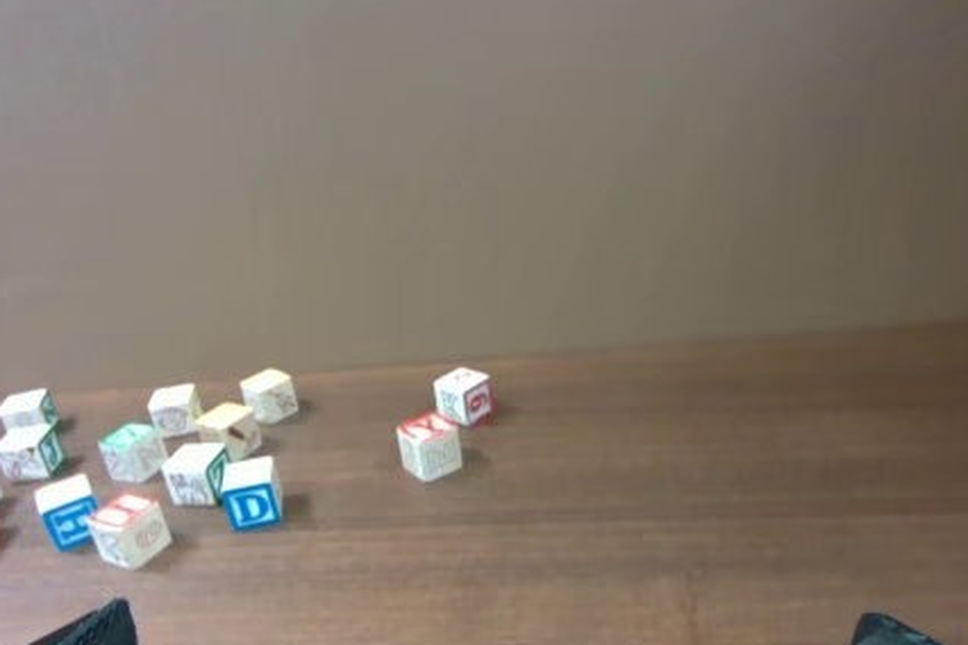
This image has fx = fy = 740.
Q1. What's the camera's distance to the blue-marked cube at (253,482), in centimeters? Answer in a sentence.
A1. The distance between the lens and the blue-marked cube at (253,482) is 43.7 cm.

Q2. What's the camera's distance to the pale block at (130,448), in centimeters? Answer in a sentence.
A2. The distance between the lens and the pale block at (130,448) is 50.0 cm.

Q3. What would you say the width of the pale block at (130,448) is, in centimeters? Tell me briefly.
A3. The width of the pale block at (130,448) is 3.8 cm.

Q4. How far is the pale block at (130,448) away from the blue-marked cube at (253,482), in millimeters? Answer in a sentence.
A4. The 3D distance between the pale block at (130,448) and the blue-marked cube at (253,482) comes to 123 mm.

